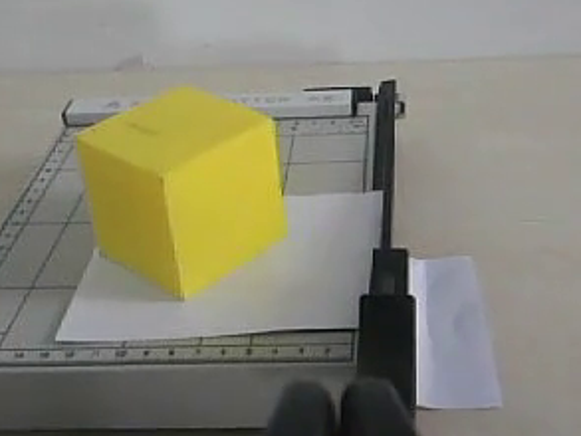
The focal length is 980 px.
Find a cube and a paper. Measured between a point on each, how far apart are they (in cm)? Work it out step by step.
Cube: pixel (181, 171), depth ≈ 38.2 cm
Paper: pixel (304, 284), depth ≈ 40.9 cm
Gap in the image plane ≈ 6.7 cm
Depth gap = 40.9 − 38.2 = 2.7 cm
Distance = √(gap in the image plane² + depth gap²) = √(6.7² + 2.7²) = 7.2 cm
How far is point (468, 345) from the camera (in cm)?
42.5
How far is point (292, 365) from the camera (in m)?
0.368
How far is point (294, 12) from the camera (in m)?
0.676
